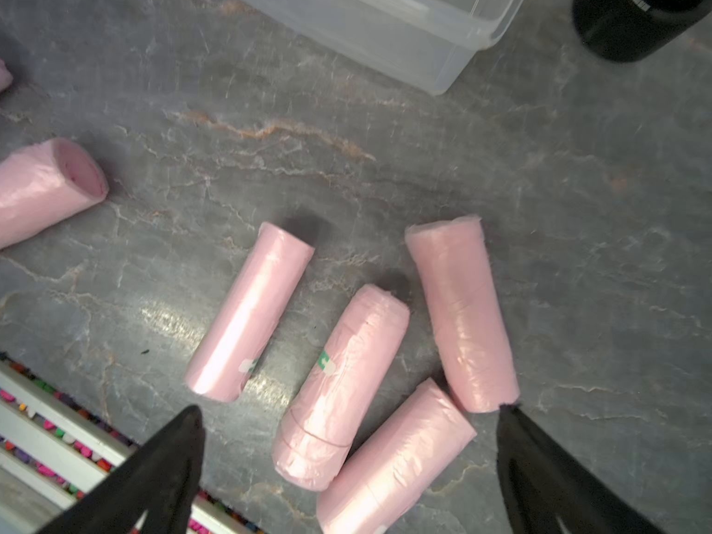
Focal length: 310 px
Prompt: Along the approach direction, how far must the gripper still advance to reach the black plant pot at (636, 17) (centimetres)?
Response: roughly 23.0 cm

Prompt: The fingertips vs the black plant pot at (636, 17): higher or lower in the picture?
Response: lower

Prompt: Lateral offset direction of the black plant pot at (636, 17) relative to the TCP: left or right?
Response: right

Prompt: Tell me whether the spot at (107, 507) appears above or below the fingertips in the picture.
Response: below

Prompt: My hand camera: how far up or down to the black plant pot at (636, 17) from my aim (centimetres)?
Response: 13.1 cm up

